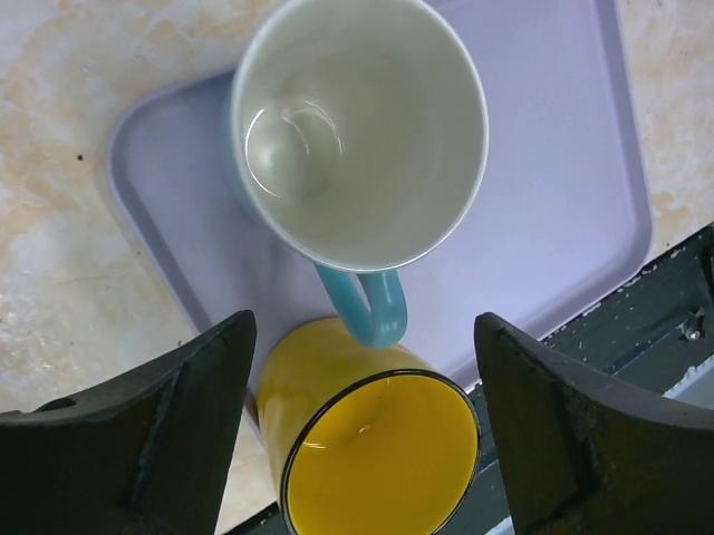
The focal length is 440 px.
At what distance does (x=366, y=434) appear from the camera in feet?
0.81

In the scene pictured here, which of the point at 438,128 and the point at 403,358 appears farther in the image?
the point at 403,358

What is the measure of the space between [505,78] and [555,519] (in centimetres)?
24.2

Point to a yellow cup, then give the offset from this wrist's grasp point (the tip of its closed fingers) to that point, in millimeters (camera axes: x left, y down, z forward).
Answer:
(369, 445), offset (-3, 79, 90)

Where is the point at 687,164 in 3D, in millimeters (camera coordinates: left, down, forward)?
(-255, -82, 338)

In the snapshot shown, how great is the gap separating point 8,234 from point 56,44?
0.08 m

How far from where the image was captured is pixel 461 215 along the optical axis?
0.470 ft

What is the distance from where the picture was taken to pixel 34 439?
50mm

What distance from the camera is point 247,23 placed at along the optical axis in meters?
0.20

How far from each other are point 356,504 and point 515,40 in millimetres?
270

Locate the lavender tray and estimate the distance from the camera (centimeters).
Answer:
(559, 202), 29.2 centimeters

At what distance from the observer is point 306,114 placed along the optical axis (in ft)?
0.72

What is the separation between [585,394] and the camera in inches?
3.18

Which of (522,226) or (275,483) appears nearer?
(275,483)

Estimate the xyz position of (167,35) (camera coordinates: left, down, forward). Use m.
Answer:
(0.087, -0.104, 0.192)

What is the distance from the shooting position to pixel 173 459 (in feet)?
0.28

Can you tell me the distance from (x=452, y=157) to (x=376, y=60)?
0.04 metres

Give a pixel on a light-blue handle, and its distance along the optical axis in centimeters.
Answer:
(385, 317), 15.0 centimeters

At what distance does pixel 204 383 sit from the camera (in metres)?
0.10

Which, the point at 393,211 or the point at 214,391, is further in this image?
the point at 393,211
